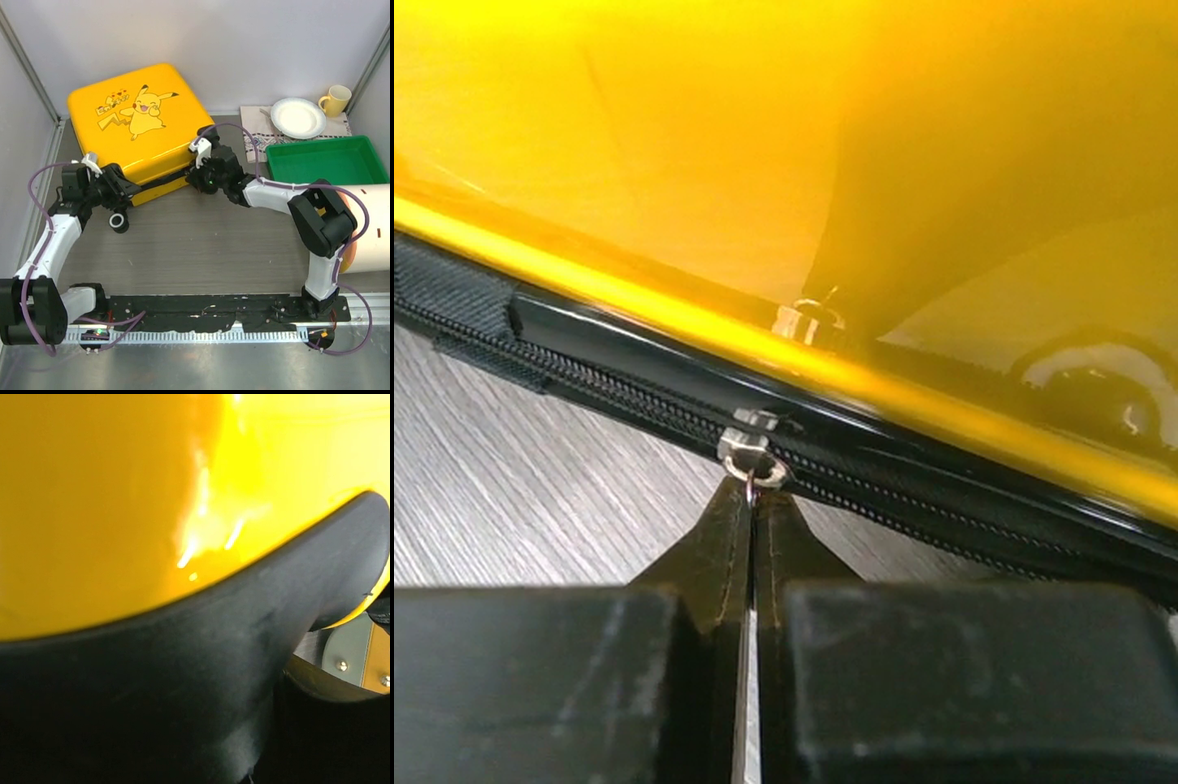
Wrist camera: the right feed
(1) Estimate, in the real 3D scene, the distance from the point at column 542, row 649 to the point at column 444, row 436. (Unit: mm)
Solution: approx 248 millimeters
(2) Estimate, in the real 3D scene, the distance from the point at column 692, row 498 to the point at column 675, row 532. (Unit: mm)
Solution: approx 13 millimeters
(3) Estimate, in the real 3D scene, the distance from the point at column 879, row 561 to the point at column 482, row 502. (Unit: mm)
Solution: approx 151 millimeters
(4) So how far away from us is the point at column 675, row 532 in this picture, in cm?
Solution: That's 23.2 centimeters.
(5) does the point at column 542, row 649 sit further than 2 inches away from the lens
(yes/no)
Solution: No
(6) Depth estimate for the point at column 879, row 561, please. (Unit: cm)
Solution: Depth: 22.1 centimeters.
